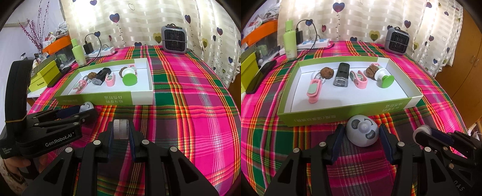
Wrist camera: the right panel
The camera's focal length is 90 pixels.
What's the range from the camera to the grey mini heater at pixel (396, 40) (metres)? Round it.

0.34 m.

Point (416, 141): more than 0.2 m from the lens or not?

No

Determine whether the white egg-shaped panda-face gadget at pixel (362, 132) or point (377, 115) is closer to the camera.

The white egg-shaped panda-face gadget at pixel (362, 132), it seems.

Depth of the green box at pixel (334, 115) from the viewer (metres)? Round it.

The green box at pixel (334, 115) sits about 0.12 m away.

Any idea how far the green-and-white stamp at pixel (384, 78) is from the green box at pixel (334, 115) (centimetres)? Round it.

roughly 12 cm

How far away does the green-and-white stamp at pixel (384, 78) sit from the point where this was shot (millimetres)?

178 mm from the camera.

